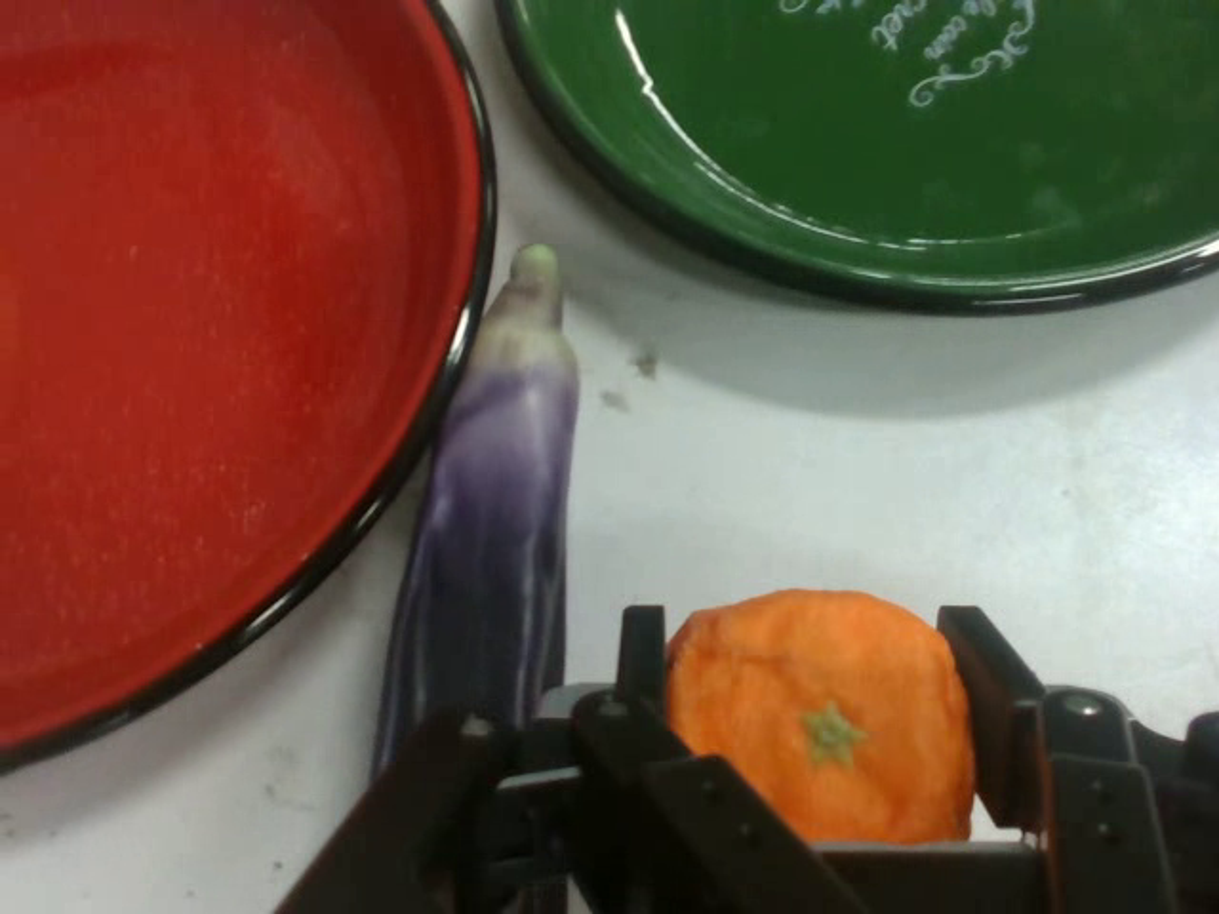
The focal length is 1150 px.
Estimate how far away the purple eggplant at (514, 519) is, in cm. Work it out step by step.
Real size ≈ 2.9 cm
Endpoints: (421, 506), (566, 527)
Size in pixels = √((566 − 421)² + (527 − 506)²) = 147 px
Distance from the camera = focal length × real size / size in pixels = 1150 × 2.9 / 147 = 22.7 cm
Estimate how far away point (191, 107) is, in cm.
30.1
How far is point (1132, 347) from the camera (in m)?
0.26
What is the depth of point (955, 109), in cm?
28.0
